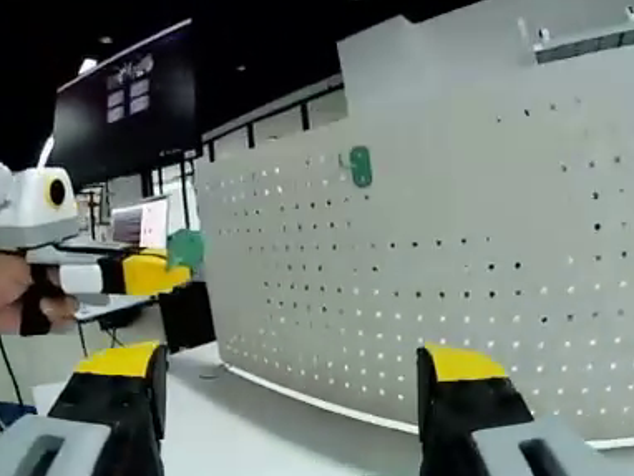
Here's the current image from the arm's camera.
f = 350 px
[request] Would the bench seen at <282, 475> be more than 20 cm from the camera in this shot?
[reply] yes
[request] What's the as-the-crow-flies distance from the bench seen at <282, 475> to the spot at <80, 252>?
[reply] It comes to 30 cm.
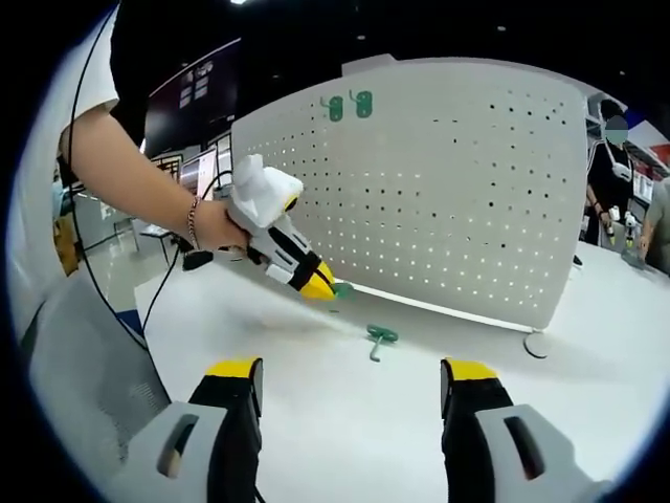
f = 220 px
[request] Would the spot at <477, 121> be more than 50 cm from the camera in this shot?
[reply] no
[request] What's the as-the-crow-flies distance from the spot at <192, 230> to the white pegboard seen at <461, 189>?
[reply] It comes to 34 cm.
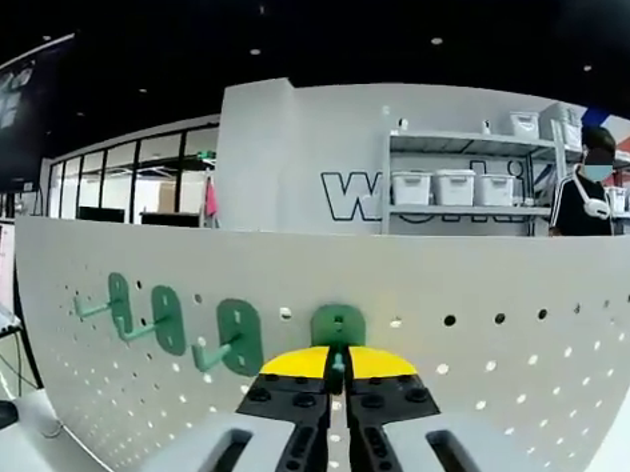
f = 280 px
[request] Would the green hook seen at <338, 324> be more than 6 cm from the camera in this shot?
[reply] yes
[request] What's the as-the-crow-flies distance from the spot at <175, 132> to the green hook seen at <338, 324>?
[reply] It comes to 412 cm.
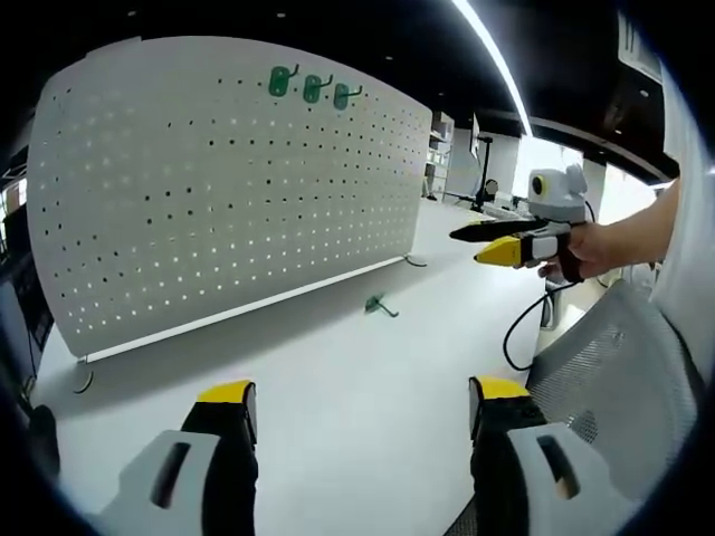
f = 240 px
[request] Would the white pegboard mounting plate seen at <225, 202> be more than 10 cm from the camera in this shot?
[reply] yes
[request] What's the as-the-crow-flies distance from the white table seen at <369, 436> to the white pegboard mounting plate seen at <225, 202>?
[reply] It comes to 29 cm.
